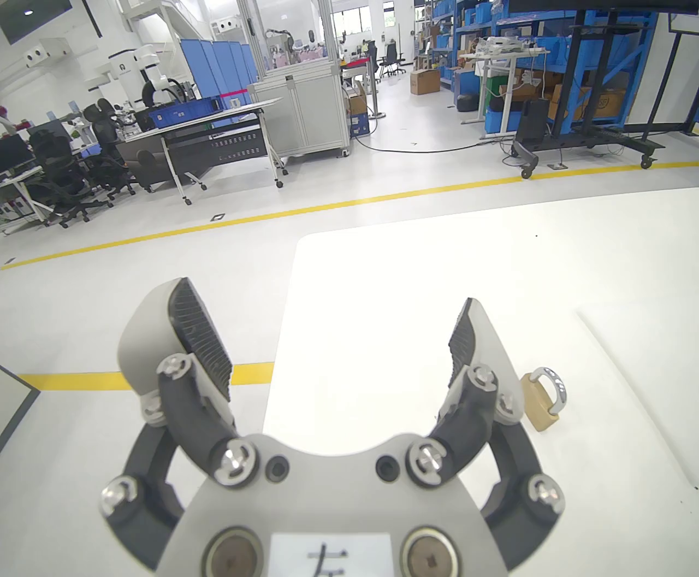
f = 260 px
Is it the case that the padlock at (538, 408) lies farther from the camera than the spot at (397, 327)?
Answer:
No.
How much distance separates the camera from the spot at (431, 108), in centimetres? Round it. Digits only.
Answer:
385
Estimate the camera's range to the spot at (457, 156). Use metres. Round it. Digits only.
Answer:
2.42
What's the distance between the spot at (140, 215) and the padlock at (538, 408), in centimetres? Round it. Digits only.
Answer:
362
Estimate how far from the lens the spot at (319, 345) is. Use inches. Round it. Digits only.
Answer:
13
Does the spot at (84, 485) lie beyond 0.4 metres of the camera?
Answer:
Yes.
